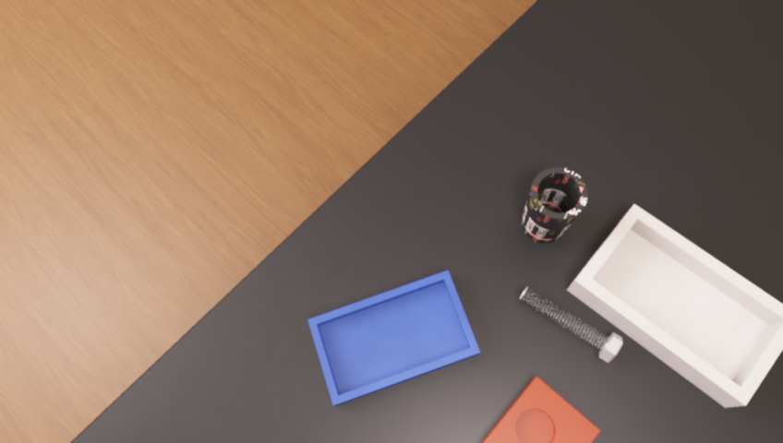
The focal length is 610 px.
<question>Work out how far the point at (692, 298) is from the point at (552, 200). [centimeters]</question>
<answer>12.4 cm</answer>
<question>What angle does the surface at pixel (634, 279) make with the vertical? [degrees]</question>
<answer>90°</answer>
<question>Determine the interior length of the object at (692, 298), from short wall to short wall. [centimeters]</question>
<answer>11.7 cm</answer>
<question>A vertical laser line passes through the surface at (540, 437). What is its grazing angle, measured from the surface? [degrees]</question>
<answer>90°</answer>
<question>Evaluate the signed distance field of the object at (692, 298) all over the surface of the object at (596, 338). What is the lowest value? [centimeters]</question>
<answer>0.7 cm</answer>
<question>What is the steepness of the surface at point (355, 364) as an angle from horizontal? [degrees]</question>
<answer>0°</answer>
